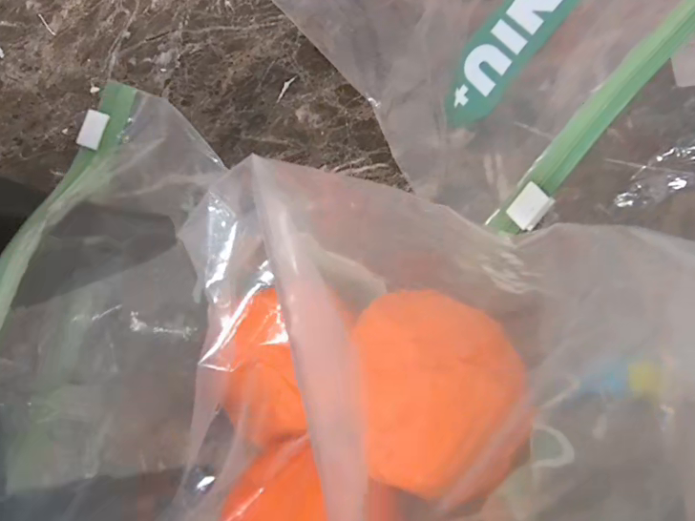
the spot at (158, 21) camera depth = 17 in
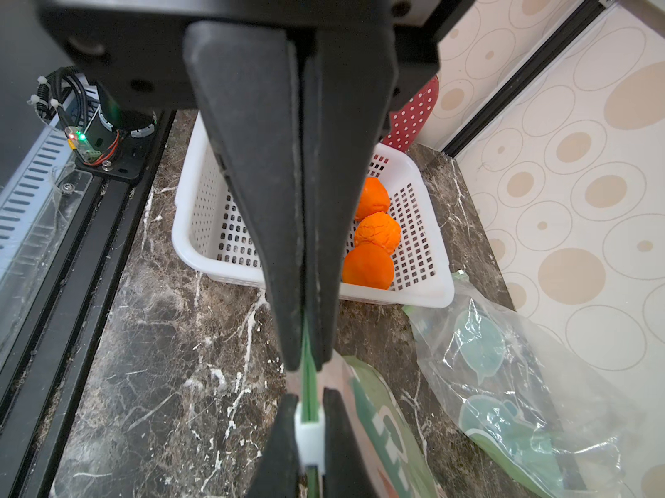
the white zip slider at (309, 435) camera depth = 3 in
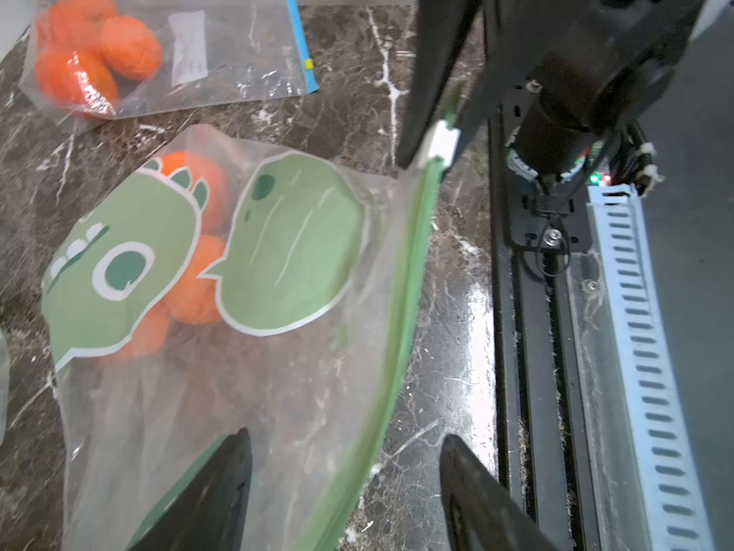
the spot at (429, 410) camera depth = 10 in
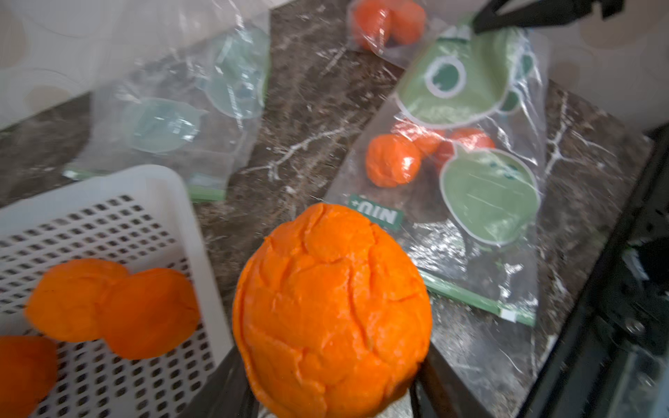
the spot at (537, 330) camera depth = 11 in
